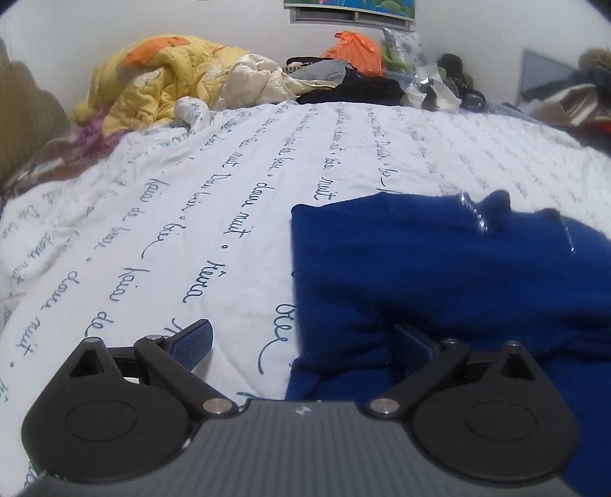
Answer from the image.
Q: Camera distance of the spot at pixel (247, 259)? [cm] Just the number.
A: 21.1
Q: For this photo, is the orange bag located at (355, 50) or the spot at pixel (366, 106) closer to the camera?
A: spot at pixel (366, 106)
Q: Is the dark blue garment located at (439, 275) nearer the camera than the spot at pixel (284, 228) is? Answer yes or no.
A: Yes.
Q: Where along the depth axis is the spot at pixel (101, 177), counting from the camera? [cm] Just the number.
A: 35.5
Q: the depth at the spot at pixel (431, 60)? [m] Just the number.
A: 2.036
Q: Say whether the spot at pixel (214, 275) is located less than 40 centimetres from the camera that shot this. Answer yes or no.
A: Yes.
